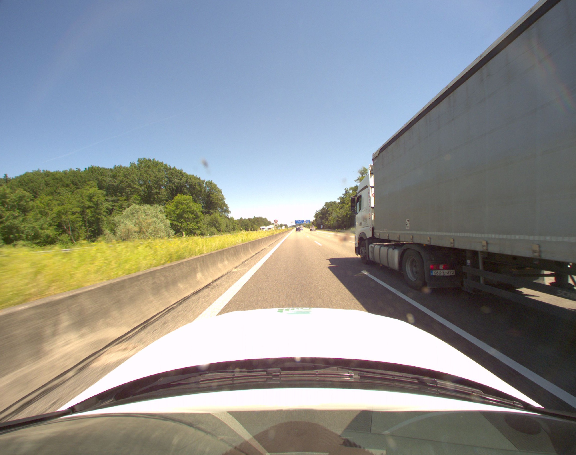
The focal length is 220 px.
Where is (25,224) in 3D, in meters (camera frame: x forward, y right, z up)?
(28.61, -35.36, 0.16)

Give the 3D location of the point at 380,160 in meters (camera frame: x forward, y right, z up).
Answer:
(7.06, 2.90, 2.12)

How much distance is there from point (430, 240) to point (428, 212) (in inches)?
22.8

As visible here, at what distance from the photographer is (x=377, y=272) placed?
7.31 m

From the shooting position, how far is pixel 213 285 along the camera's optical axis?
6.00 meters

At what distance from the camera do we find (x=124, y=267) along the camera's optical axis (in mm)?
4068

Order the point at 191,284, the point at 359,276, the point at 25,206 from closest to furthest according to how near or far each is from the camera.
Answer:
the point at 191,284, the point at 359,276, the point at 25,206

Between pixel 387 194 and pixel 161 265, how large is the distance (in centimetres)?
643

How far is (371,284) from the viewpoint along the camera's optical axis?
19.1 ft

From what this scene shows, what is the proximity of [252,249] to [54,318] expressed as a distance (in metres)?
10.8

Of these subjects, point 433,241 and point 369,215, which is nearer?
point 433,241

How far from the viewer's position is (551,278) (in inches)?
135

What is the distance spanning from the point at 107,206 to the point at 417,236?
81.4m

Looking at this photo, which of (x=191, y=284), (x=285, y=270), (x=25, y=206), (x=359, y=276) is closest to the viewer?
(x=191, y=284)

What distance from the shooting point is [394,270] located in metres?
6.35

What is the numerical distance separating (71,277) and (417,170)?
22.5 feet

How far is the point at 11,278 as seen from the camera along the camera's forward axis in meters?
2.72

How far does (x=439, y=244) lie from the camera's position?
4207 millimetres

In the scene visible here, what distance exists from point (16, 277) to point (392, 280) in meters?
7.56

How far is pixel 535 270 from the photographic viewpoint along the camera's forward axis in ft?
10.7

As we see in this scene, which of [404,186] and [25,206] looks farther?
[25,206]

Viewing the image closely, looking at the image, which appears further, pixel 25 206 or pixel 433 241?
pixel 25 206

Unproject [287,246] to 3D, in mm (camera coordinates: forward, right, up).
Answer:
(18696, -394, -1781)
